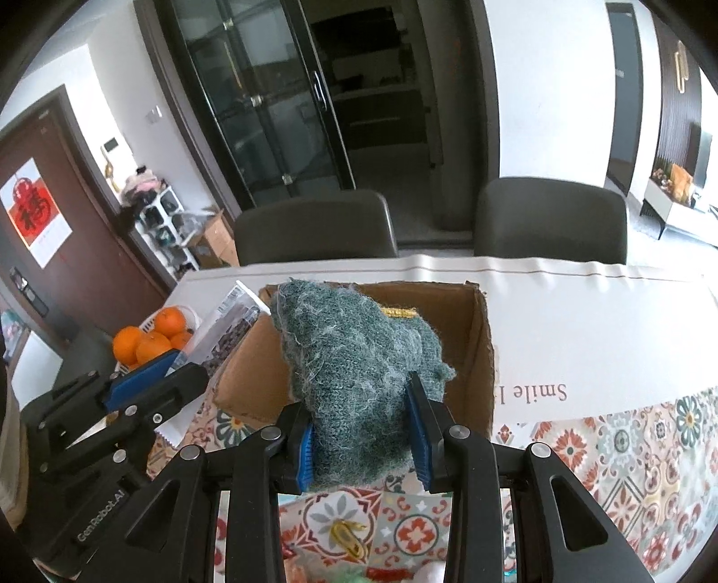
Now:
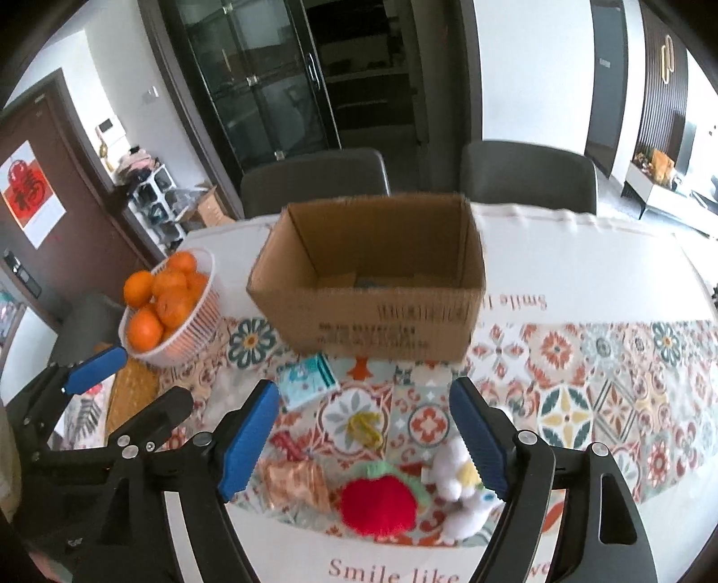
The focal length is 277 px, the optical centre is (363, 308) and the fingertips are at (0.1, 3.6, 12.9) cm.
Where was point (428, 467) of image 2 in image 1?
[409, 577]
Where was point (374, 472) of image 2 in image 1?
[355, 574]
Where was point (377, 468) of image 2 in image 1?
[359, 571]
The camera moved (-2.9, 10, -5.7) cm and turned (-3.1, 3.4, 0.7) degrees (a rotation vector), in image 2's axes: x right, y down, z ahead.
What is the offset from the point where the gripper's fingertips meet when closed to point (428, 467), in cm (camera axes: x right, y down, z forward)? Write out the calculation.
Match in image 1: (409, 577)
Lens distortion: too large to triangulate
Depth ≈ 25.2 cm
Right of the camera ≈ 6.9 cm
Down from the camera ≈ 16.7 cm
Offset = (right, down, depth) - fingertips = (6.9, 16.7, 25.2) - (0.1, 3.6, 12.9) = (6.8, 13.1, 12.3) cm
Between the fingers? no
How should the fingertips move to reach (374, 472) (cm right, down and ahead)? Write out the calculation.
Match in image 1: (355, 574)
Lens distortion: too large to triangulate
Depth ≈ 22.6 cm
Right of the camera ≈ 1.0 cm
Down from the camera ≈ 15.2 cm
Offset = (right, down, depth) - fingertips = (1.0, 15.2, 22.6) - (0.1, 3.6, 12.9) = (0.9, 11.6, 9.7) cm
Between the fingers? no
